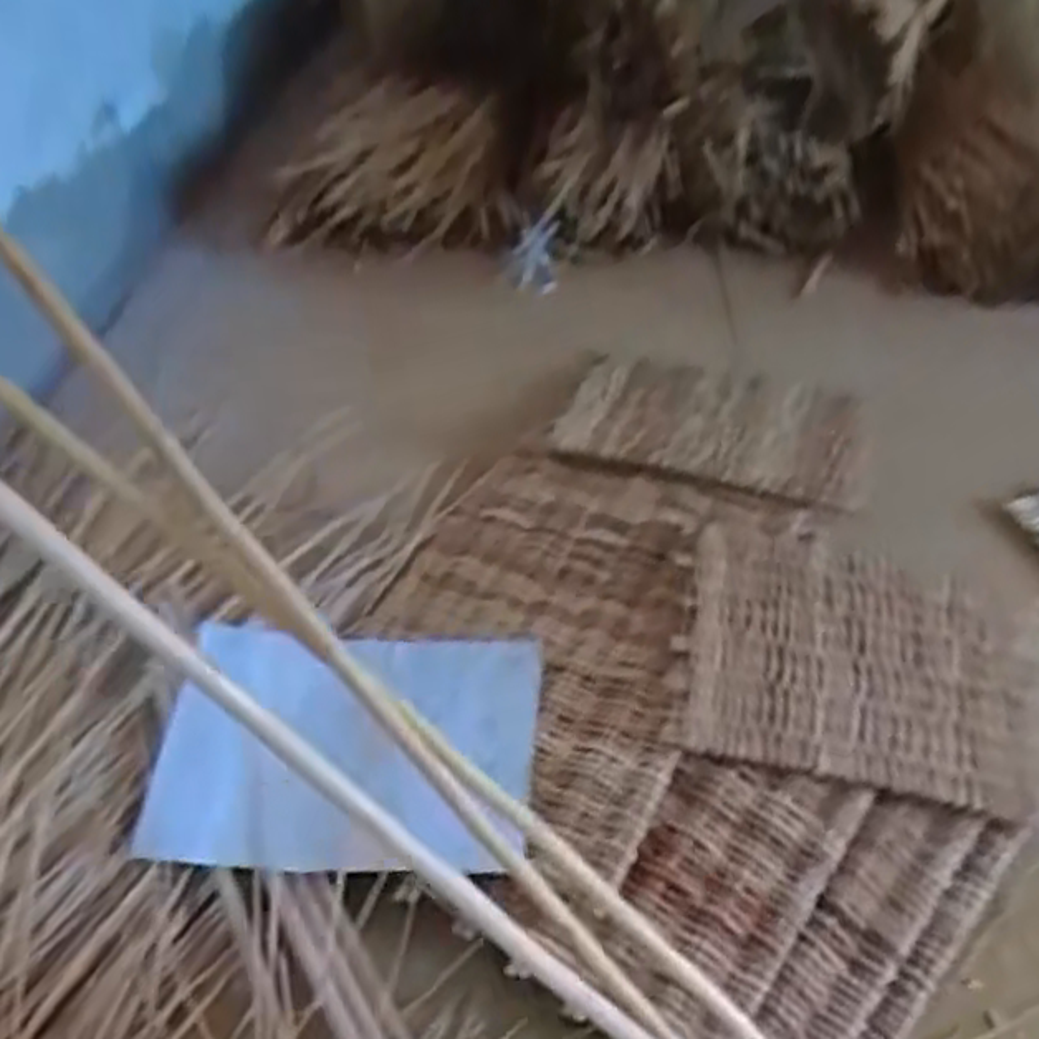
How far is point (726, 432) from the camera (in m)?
1.167
